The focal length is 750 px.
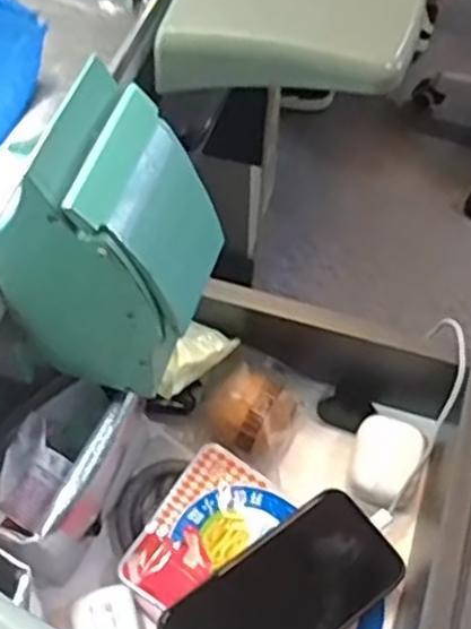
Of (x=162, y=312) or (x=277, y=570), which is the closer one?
(x=162, y=312)

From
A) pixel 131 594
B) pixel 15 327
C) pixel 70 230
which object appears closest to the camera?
pixel 70 230

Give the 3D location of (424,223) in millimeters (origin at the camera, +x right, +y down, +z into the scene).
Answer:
(385, -177, 1634)

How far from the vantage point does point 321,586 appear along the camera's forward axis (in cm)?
43.9

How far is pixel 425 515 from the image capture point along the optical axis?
49.0cm

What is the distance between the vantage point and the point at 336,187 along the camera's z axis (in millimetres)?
1644

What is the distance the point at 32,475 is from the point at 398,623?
0.795 feet

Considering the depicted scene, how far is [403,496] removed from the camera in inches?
19.22

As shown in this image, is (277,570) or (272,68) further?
(272,68)

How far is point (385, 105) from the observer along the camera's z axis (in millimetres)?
1827

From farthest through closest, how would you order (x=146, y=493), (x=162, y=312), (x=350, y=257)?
(x=350, y=257)
(x=146, y=493)
(x=162, y=312)

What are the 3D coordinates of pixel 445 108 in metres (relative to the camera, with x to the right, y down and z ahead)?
(0.471, -0.452, 1.848)

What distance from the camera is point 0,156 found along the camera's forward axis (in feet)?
1.300

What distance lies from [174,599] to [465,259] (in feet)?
4.177

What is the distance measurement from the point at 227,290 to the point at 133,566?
189 millimetres

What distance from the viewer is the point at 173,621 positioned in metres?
0.421

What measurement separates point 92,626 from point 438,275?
1.258 m

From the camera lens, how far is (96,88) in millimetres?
341

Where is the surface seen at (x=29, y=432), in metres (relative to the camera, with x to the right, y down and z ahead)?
(-0.118, 0.067, 0.420)

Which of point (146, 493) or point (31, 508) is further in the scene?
point (146, 493)

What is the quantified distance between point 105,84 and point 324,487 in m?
0.293

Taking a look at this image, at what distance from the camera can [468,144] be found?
180.1 centimetres

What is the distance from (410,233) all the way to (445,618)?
1293 millimetres
